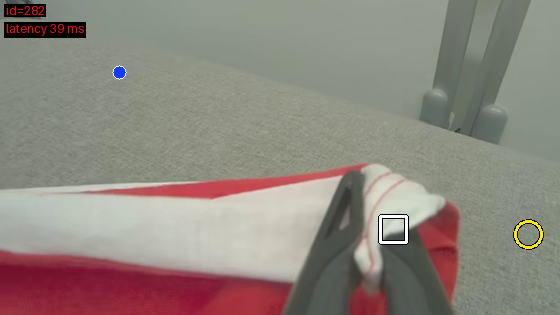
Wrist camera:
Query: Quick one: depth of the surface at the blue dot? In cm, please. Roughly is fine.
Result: 35 cm
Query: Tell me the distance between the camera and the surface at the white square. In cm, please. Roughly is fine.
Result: 8 cm
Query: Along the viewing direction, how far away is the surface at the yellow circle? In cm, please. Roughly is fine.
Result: 18 cm
